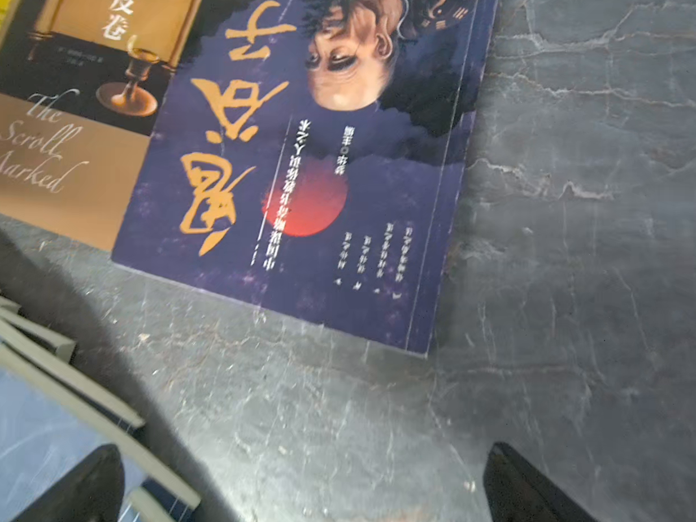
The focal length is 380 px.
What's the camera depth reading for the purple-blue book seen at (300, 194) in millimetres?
172 millimetres
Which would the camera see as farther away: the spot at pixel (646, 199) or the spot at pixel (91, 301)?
the spot at pixel (91, 301)
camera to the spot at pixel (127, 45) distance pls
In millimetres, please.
209 millimetres
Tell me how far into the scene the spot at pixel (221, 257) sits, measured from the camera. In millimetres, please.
169 millimetres
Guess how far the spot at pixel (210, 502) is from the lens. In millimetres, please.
170 millimetres
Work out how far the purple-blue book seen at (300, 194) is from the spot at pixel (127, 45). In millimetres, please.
146 millimetres
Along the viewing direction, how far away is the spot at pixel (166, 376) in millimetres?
189 millimetres
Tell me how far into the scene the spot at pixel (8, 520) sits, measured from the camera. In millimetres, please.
158 millimetres
